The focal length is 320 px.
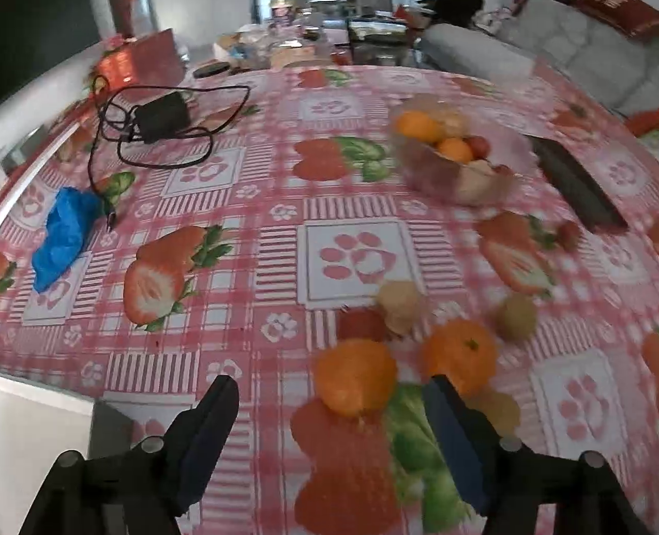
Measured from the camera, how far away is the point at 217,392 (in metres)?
0.09

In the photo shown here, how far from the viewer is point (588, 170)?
0.29 metres

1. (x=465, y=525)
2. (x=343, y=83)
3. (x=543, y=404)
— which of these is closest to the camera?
(x=465, y=525)

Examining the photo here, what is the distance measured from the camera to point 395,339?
16.5 centimetres

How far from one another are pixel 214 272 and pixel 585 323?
25.5 centimetres

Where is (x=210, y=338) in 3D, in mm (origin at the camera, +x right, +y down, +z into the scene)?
(-67, 39, 166)

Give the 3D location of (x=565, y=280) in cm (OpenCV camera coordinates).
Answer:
(17.3, 0.5, 18.7)

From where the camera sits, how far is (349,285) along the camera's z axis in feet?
0.61

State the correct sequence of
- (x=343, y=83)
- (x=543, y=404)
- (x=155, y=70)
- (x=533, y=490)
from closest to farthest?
(x=533, y=490) → (x=543, y=404) → (x=343, y=83) → (x=155, y=70)

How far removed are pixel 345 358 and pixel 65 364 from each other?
0.19 meters

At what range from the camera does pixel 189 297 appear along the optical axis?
0.18m

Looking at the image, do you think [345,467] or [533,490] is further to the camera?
[345,467]

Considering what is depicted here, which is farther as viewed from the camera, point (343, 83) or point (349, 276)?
point (343, 83)

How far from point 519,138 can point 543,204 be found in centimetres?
6.5

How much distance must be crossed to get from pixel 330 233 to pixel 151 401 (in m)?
0.15

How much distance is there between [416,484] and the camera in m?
0.12

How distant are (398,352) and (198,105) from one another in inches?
17.17

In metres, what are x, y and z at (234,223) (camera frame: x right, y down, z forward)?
(-0.069, -0.033, 0.224)

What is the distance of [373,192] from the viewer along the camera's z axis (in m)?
0.24

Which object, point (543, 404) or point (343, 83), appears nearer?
point (543, 404)

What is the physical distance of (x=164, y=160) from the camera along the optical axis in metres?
0.30

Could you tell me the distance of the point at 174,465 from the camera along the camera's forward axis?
5.9 centimetres

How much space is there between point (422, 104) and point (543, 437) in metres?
0.26
